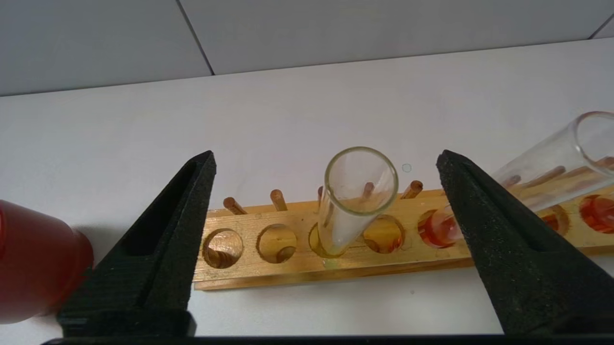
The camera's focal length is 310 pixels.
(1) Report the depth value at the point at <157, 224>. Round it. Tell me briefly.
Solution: The camera sees the point at <157, 224> at a depth of 9 centimeters.
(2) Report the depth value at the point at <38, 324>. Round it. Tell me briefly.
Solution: The camera sees the point at <38, 324> at a depth of 25 centimeters.
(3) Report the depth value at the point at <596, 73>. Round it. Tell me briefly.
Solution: The camera sees the point at <596, 73> at a depth of 31 centimeters.
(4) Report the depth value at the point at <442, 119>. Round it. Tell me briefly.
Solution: The camera sees the point at <442, 119> at a depth of 30 centimeters.
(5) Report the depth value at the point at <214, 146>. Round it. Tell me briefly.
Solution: The camera sees the point at <214, 146> at a depth of 31 centimeters.
